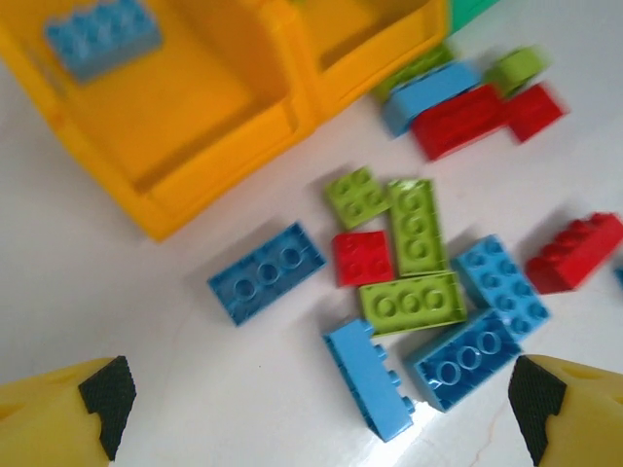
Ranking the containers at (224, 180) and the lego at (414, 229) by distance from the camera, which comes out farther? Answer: lego
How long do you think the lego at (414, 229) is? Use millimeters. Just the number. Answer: 63
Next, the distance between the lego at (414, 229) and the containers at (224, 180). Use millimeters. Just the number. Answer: 125
